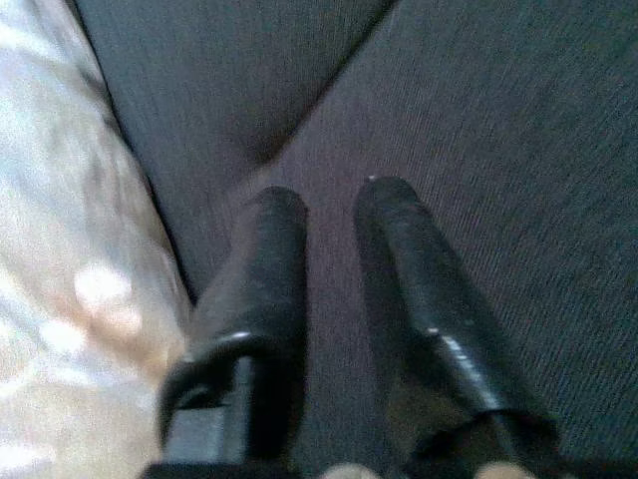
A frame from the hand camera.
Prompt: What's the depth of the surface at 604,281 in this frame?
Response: I'd say 0.114 m.

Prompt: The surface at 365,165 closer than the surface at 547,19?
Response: No

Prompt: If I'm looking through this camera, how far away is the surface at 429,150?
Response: Roughly 0.149 m from the viewpoint.

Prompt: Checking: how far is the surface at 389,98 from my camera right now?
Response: I'd estimate 0.162 m.

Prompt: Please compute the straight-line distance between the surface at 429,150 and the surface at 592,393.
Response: My estimate is 0.093 m.

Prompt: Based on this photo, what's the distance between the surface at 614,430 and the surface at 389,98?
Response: That's roughly 0.133 m.

